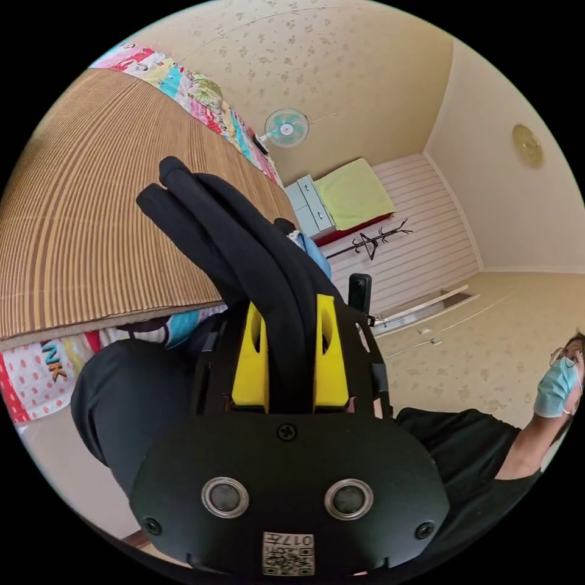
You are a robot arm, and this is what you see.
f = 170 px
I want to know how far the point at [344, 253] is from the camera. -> 2.44 m
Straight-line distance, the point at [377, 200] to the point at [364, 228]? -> 0.46 m
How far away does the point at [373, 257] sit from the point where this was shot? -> 2.33 m
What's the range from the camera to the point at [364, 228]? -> 2.28 m
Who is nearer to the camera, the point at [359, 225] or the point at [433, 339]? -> the point at [433, 339]
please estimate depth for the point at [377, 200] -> 1.94 m
